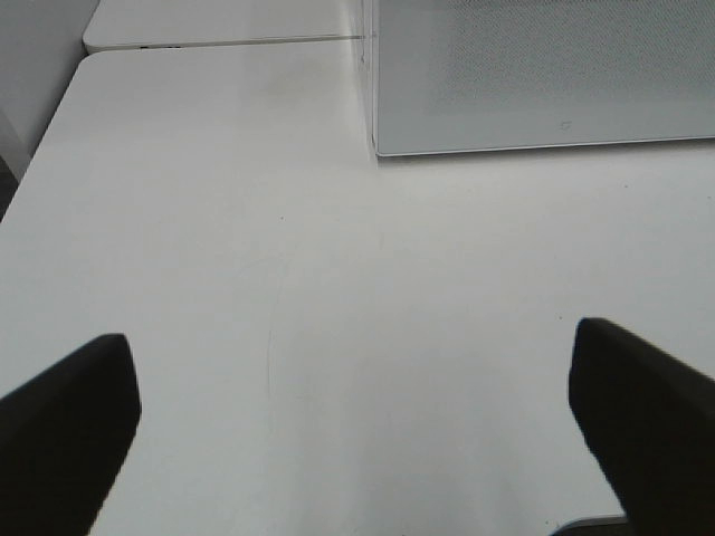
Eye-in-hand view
> Which is at a greater distance from the camera, pixel 24,431 or the microwave at 536,78? Tell me briefly.
The microwave at 536,78 sits farther back.
> What's the distance to pixel 695,392 from the camera position, in meters? Tell me briefly.
Approximately 0.087 meters.
> in the picture how much farther away pixel 151,26 is than pixel 463,130
Measure in meters. Tell me briefly.
It's 0.223 meters deeper.
> dist pixel 151,26 to the microwave at 536,78, in meters? Tell me briefly.
Straight line: 0.521 meters.
> What's the z-distance of pixel 99,195 from the camera, in meters? Tell me briefly.
0.524 meters or so.
> Tell which is farther away: pixel 578,479 or pixel 110,104. Tell me briefly.
pixel 110,104
